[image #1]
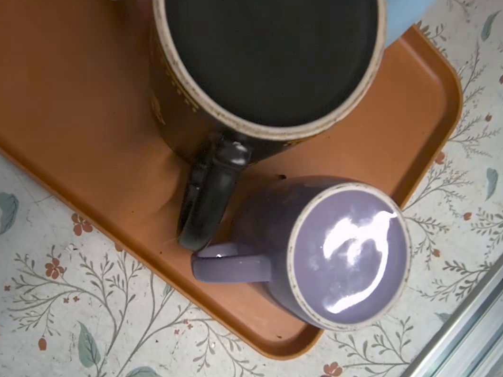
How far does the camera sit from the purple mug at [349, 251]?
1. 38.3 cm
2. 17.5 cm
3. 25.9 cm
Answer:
2.
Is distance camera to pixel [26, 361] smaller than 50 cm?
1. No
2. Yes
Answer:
2.
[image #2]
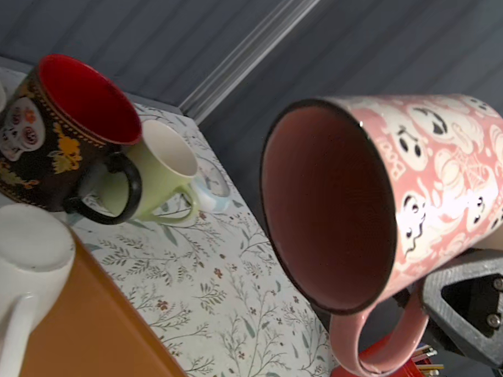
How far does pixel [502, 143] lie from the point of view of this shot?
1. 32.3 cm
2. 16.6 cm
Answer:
2.
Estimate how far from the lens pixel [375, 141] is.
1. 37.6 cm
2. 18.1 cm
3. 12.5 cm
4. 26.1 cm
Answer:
3.
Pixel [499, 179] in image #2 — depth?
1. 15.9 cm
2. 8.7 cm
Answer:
1.
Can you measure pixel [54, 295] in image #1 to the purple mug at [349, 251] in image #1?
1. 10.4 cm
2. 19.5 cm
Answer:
2.
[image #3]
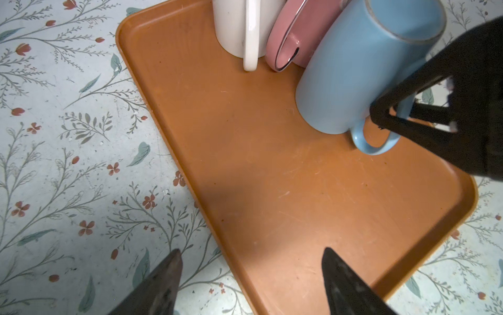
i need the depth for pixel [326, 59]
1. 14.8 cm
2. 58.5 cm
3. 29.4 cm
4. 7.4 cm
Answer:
1.
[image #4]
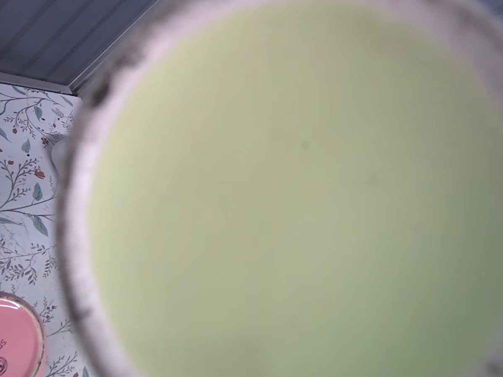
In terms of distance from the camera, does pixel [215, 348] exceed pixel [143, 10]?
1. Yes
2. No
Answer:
2.
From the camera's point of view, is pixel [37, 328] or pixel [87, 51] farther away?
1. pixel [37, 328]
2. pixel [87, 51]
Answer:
2.
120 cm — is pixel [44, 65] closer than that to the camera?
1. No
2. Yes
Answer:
2.
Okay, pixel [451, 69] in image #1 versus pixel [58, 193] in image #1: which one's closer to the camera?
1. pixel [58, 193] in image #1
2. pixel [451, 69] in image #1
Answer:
1.
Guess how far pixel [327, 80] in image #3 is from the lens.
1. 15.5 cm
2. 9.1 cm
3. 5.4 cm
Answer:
1.
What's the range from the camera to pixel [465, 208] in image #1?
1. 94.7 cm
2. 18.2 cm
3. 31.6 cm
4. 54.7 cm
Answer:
3.
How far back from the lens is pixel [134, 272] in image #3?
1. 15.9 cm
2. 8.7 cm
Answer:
1.
